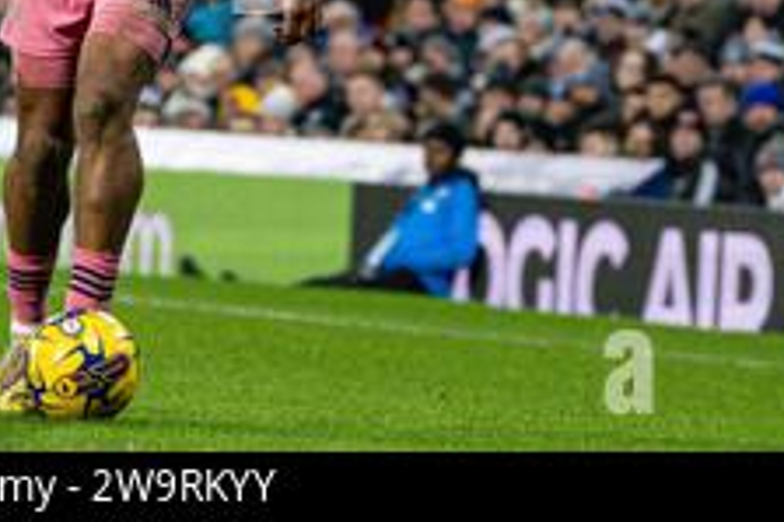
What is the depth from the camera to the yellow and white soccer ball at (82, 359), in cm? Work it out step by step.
Edge pixels: (27, 365), (140, 365)
True size parallel to the image plane ≈ 28.1 cm
Apparent size = 140 - 27 = 113 px
Focal length ≈ 6890 px
Depth = focal length · true size / apparent size = 6890 · 28.1 / 113 = 1713.4 cm
